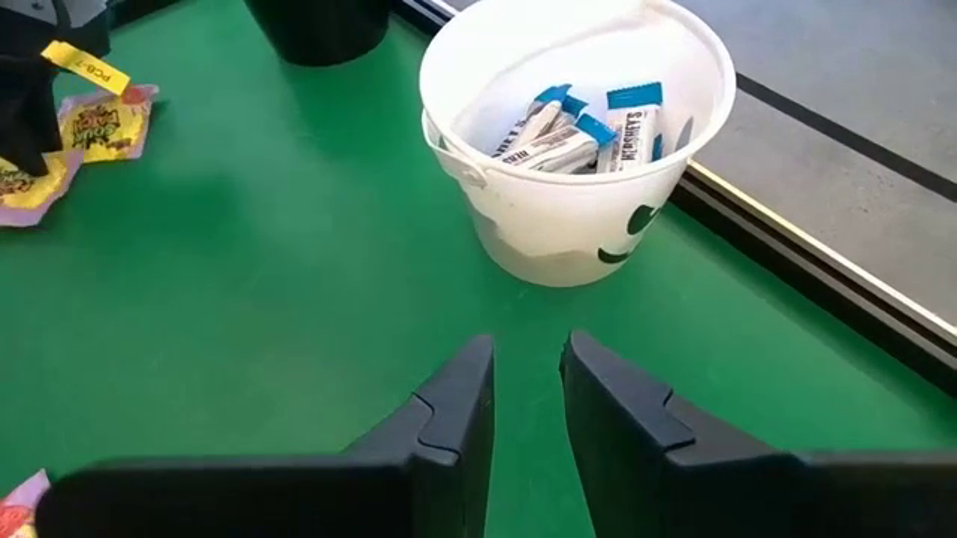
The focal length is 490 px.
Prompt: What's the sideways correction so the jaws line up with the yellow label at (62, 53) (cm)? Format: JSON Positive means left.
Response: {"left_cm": 27.7}

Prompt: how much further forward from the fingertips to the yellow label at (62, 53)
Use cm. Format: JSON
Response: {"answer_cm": 23.3}

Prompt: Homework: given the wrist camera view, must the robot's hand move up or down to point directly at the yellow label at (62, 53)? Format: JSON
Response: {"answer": "up"}

